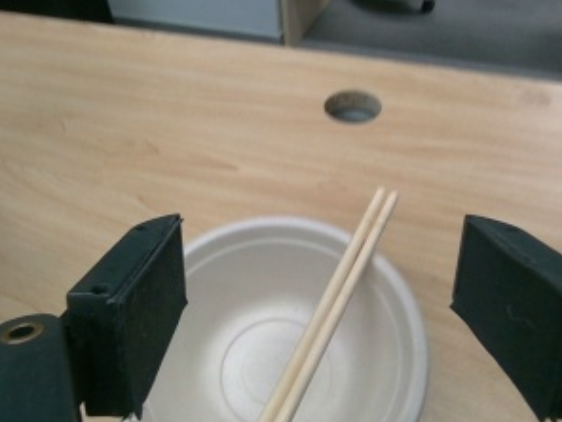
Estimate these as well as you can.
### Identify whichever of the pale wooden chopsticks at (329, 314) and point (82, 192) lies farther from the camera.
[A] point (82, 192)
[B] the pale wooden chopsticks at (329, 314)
[A] point (82, 192)

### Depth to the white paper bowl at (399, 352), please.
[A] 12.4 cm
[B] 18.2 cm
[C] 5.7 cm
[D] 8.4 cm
[B] 18.2 cm

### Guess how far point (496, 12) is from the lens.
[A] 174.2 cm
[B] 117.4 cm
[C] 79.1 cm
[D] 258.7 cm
[A] 174.2 cm

